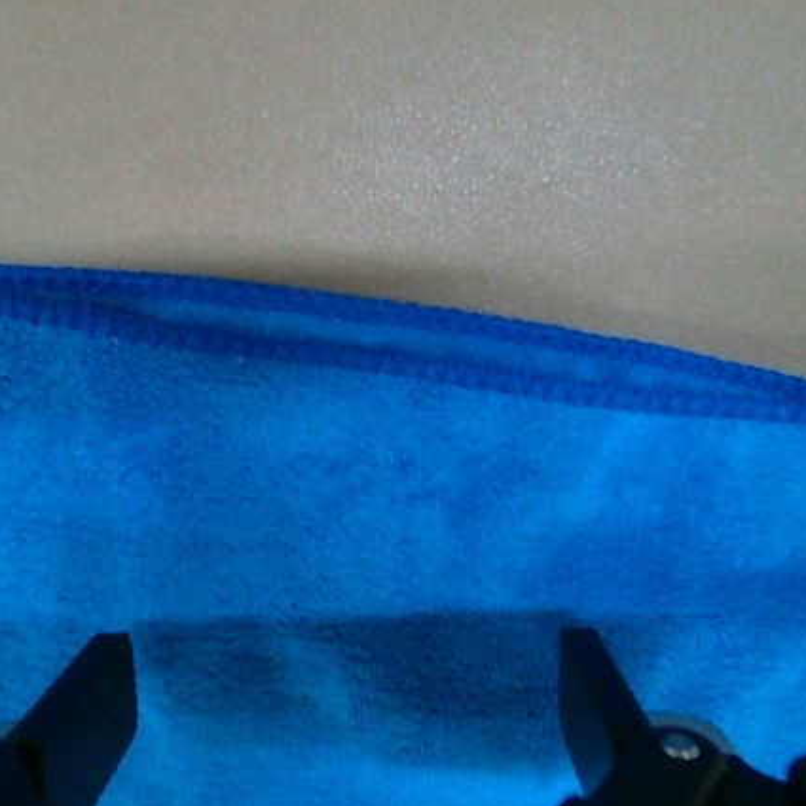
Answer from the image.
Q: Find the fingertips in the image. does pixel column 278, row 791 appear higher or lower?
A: lower
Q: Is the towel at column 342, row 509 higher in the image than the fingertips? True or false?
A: true
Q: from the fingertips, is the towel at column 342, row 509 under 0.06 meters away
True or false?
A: true
